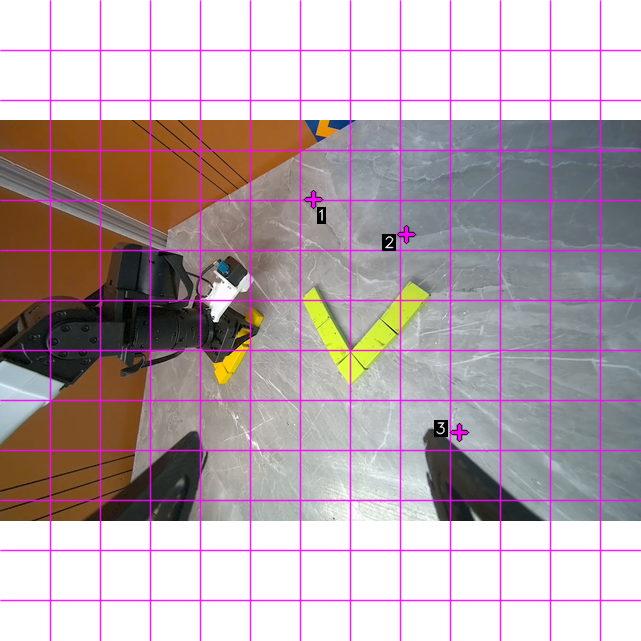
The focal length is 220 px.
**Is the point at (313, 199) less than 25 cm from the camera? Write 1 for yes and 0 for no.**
0

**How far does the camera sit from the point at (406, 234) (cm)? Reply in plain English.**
Maybe 32.9 cm.

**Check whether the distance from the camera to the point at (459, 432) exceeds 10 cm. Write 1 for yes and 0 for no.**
1

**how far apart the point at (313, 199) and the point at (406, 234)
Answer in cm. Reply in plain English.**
~20.1 cm

